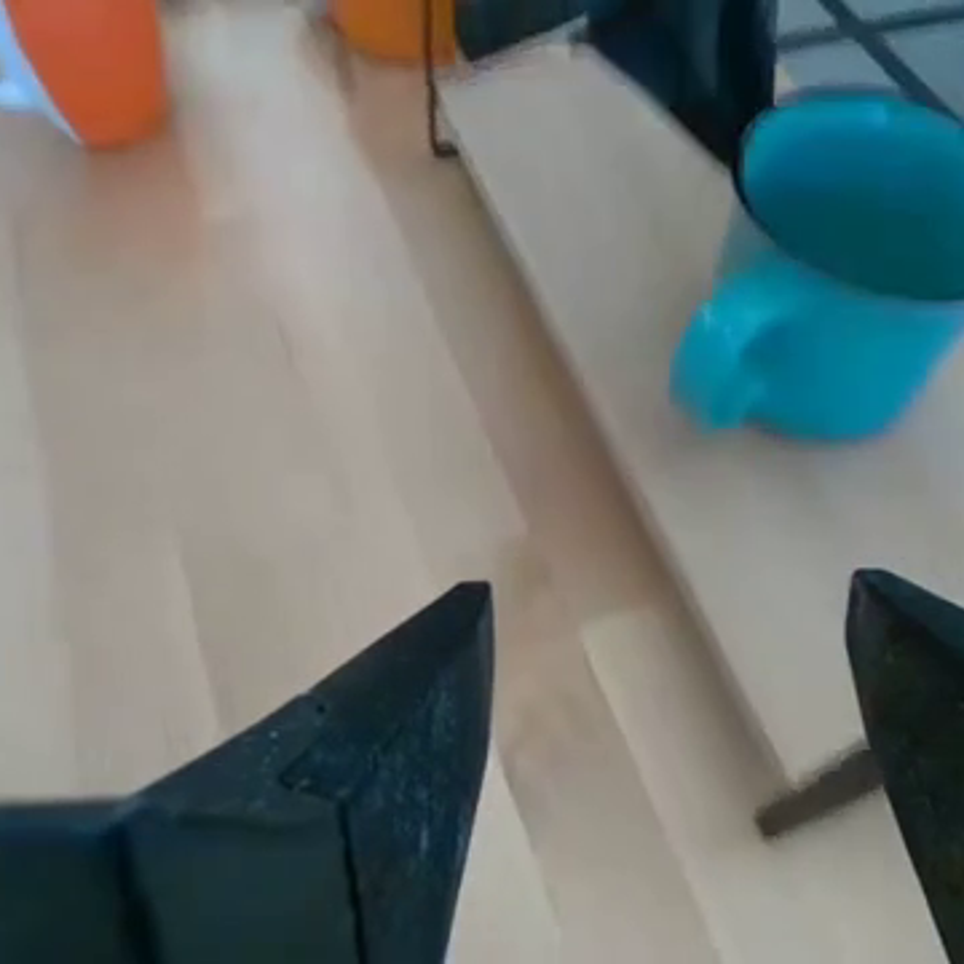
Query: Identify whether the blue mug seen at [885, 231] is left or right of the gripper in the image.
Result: Right, as far as I can tell.
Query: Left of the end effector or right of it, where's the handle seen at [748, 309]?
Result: Right, no doubt.
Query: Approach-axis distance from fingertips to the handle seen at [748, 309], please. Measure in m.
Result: Close to 0.216 m.
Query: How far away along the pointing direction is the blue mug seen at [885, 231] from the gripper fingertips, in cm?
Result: Something like 27.3 cm.
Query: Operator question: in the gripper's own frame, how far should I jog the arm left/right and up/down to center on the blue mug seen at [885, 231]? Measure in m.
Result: It's 0.113 m to the right and 0.028 m up in the gripper's frame.
